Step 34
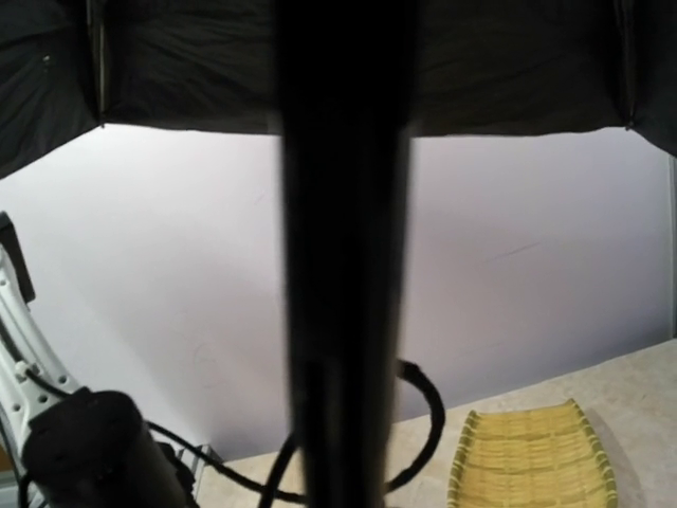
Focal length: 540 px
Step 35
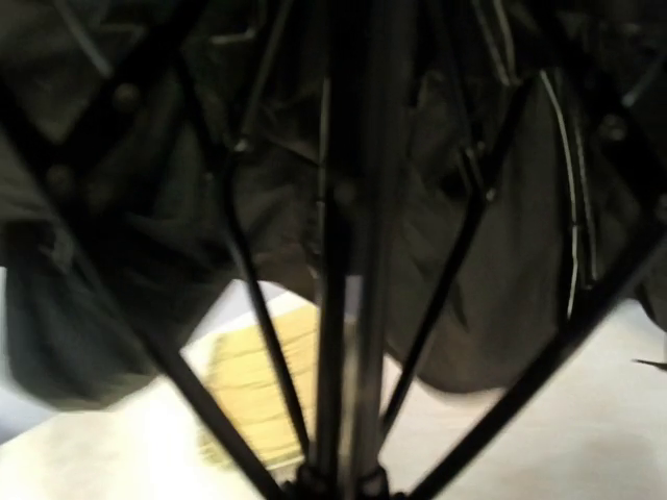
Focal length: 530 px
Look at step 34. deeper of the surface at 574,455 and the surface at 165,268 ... the surface at 165,268
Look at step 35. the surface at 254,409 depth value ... 51.1 centimetres
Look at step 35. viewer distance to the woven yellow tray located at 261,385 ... 53.5 centimetres
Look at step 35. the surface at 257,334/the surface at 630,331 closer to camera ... the surface at 630,331
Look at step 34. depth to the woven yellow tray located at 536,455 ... 56.1 centimetres
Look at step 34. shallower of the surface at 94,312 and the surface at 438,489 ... the surface at 438,489
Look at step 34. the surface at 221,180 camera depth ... 63.3 centimetres
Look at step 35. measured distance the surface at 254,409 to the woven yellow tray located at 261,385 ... 3.0 centimetres
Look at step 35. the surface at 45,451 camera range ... 55.5 centimetres
